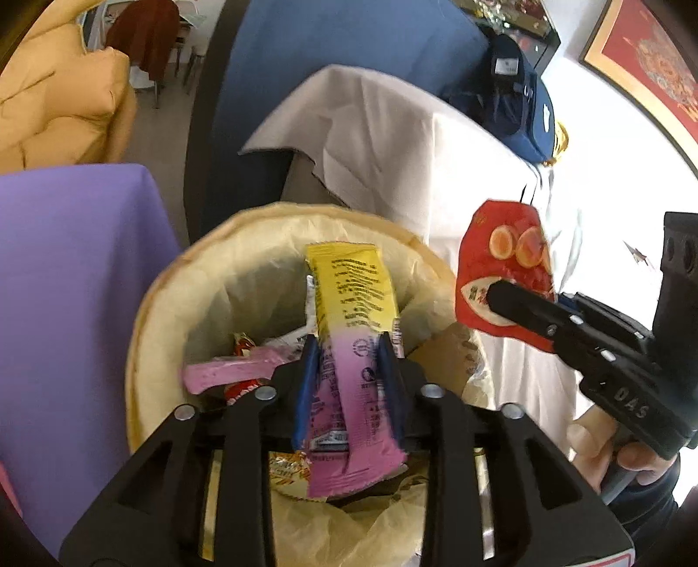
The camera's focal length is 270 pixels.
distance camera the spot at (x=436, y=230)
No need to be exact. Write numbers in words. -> four hundred fifty-two millimetres
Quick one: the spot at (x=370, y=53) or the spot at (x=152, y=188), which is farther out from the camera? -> the spot at (x=370, y=53)
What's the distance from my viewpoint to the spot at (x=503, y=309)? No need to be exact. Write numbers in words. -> one hundred nineteen millimetres
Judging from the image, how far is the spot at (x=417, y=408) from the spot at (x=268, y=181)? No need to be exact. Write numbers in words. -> five hundred thirty millimetres
